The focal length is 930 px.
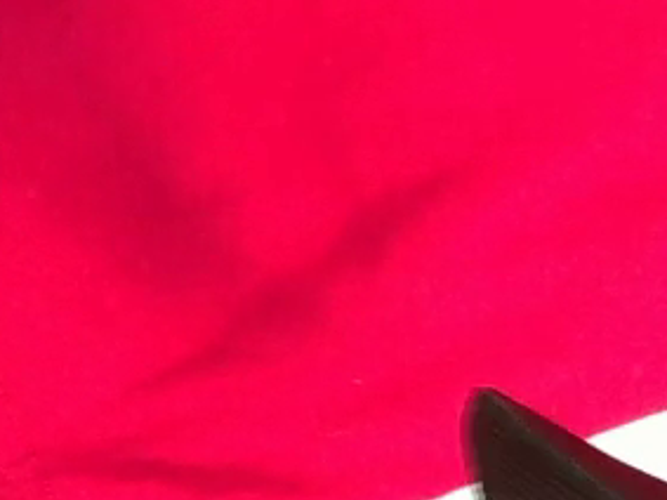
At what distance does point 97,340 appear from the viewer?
0.186 meters

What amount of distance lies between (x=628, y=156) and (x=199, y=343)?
9.3 centimetres

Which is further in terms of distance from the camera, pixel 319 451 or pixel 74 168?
pixel 319 451

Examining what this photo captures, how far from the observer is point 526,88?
0.182m

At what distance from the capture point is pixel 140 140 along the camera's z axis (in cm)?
17.5

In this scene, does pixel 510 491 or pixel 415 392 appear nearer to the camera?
pixel 510 491

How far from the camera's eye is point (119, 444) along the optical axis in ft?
0.631

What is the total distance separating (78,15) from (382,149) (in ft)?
0.204

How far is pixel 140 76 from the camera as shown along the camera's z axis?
0.560ft

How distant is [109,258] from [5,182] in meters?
0.025

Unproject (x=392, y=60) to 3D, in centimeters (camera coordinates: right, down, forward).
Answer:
(1.1, -3.5, 17.7)

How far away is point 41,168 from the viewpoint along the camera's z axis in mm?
173

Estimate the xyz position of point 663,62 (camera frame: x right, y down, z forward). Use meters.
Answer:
(0.062, -0.035, 0.184)

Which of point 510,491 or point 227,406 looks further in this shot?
point 227,406

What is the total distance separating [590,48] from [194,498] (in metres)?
0.121

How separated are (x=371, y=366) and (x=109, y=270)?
2.28 inches

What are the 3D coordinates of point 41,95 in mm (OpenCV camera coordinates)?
(-54, -29, 169)

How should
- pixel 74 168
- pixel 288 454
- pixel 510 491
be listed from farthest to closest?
1. pixel 288 454
2. pixel 74 168
3. pixel 510 491

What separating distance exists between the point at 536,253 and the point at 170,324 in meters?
0.075

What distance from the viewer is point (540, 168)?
7.38 inches

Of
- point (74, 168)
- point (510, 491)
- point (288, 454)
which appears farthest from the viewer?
point (288, 454)

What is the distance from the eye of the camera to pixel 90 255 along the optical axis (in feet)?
0.592

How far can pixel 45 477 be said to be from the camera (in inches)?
7.56
